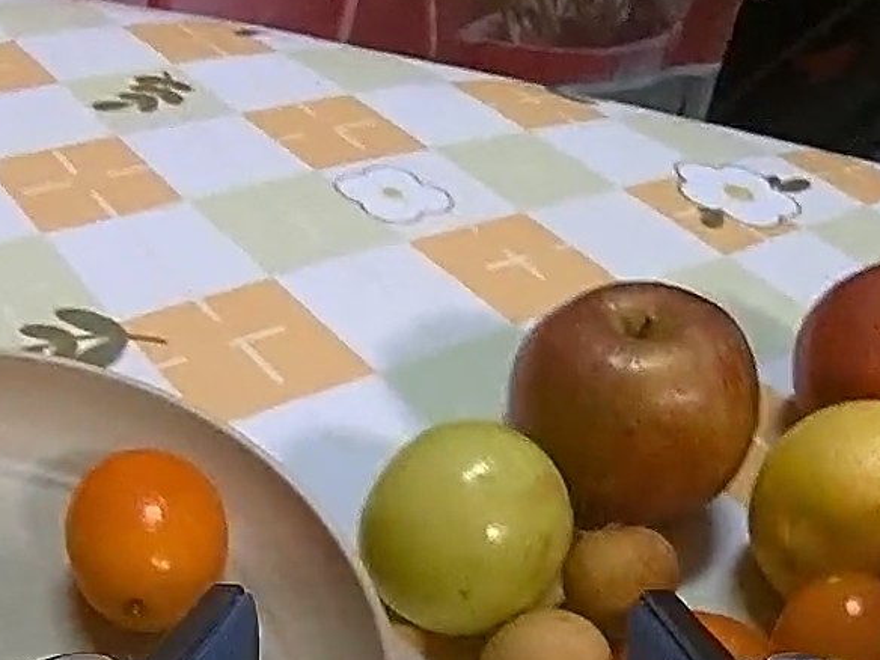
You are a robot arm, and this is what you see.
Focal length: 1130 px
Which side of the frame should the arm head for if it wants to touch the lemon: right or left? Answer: Right
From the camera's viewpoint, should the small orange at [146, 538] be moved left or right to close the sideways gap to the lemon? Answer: Right
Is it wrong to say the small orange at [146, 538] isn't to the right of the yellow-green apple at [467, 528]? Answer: No
